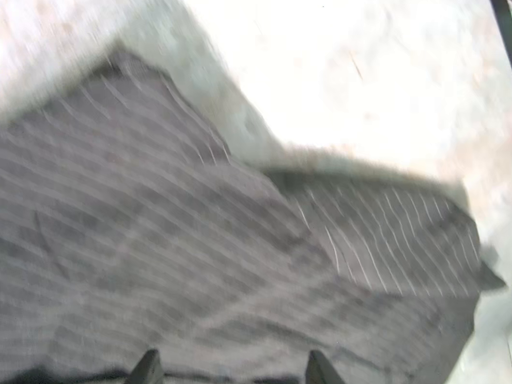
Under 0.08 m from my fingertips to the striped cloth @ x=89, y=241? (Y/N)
N

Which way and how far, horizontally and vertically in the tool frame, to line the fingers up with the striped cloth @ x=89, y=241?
left: 0.098 m, down: 0.052 m

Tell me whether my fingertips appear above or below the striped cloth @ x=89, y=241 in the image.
below

